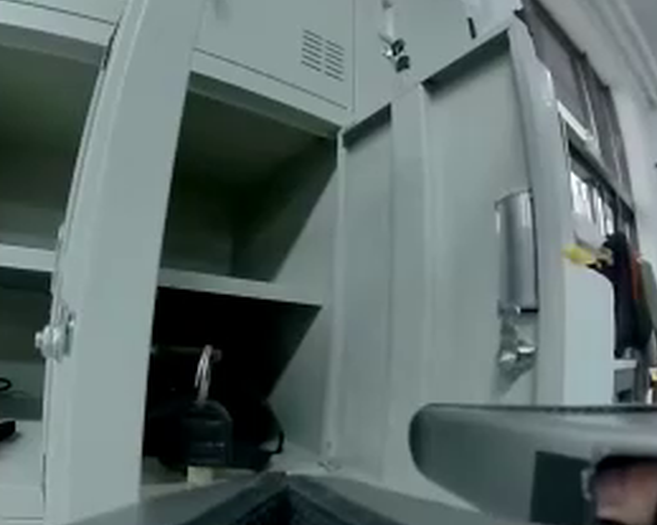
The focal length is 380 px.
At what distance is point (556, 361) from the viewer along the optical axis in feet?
0.779

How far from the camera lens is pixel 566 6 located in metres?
3.679

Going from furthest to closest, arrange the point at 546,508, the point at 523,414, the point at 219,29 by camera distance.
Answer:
the point at 219,29, the point at 523,414, the point at 546,508

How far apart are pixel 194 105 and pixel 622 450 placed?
488mm

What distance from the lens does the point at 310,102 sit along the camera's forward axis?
467 mm

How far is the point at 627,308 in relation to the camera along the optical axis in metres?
1.864

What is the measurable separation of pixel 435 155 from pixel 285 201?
0.321 m

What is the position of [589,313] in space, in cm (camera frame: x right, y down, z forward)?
(59.5, 10.8, 79.2)

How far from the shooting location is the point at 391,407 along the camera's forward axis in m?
0.348

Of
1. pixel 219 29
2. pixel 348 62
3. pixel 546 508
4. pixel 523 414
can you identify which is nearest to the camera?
pixel 546 508

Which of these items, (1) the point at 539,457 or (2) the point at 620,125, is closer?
(1) the point at 539,457

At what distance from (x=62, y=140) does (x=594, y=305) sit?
1138 millimetres

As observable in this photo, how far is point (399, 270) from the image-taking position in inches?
14.75

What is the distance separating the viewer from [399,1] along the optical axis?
0.629 metres

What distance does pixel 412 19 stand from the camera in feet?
2.093

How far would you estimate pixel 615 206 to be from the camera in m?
3.960

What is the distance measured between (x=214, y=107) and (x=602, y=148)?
16.355 feet

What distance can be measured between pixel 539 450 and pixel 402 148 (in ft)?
1.148

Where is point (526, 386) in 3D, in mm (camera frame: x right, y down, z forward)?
(145, 88, 258)

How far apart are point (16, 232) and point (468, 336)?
0.697 meters

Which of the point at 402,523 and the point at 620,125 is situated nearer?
the point at 402,523

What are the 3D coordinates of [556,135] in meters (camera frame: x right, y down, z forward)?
(0.177, -0.098, 0.272)

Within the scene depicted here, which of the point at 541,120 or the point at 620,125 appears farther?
the point at 620,125
